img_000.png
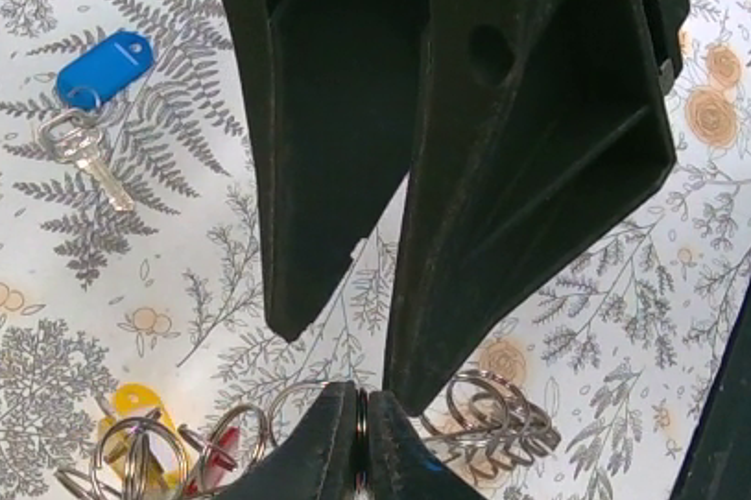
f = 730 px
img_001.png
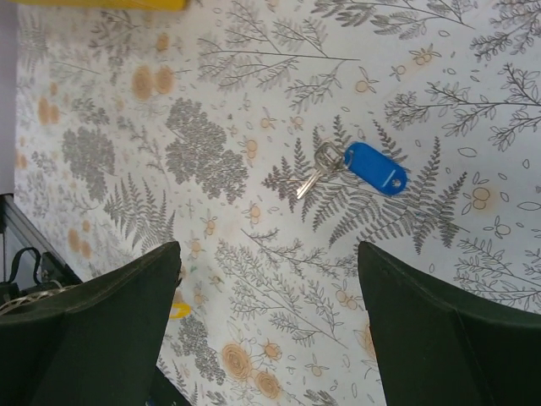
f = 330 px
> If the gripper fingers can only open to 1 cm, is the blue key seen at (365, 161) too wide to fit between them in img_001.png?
yes
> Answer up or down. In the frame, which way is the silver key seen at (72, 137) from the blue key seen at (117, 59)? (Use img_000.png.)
down
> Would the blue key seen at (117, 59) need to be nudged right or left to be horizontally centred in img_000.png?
right
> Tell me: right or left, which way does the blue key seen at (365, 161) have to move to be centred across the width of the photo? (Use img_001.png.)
left
